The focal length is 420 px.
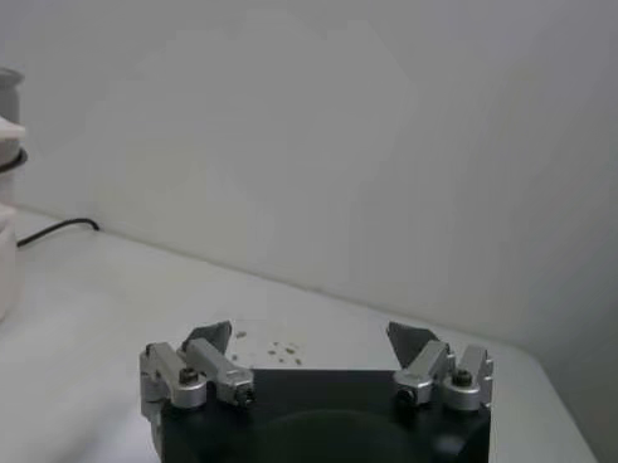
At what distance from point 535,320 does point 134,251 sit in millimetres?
528

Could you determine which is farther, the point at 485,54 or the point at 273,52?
the point at 273,52

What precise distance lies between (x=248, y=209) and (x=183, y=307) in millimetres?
160

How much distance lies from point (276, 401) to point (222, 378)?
2.1 centimetres

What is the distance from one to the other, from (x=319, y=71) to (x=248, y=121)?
0.349 feet

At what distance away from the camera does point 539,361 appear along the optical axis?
517mm

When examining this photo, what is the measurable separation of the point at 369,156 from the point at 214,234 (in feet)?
0.773

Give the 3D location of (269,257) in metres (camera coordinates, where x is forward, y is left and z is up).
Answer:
(0.565, 0.054, -0.035)

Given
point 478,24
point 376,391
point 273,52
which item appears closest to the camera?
point 376,391

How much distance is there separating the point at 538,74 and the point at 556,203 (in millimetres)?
138

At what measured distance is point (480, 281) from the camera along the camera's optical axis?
50.8cm

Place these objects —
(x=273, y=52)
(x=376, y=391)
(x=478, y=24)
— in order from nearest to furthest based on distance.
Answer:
(x=376, y=391) → (x=478, y=24) → (x=273, y=52)

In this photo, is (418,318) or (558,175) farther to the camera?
(418,318)

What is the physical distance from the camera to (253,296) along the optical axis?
0.519m

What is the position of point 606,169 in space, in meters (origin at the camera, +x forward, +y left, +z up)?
(0.449, -0.312, 0.065)

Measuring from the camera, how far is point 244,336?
43.0 cm

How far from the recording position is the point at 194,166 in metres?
0.557

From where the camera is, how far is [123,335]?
0.393 meters

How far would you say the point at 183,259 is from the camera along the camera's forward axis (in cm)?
58.1

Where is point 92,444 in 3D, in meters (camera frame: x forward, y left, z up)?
(0.273, 0.147, -0.144)

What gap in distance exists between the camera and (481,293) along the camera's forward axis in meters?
0.512

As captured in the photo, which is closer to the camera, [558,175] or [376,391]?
[376,391]

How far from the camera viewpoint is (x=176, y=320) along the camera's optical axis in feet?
1.424
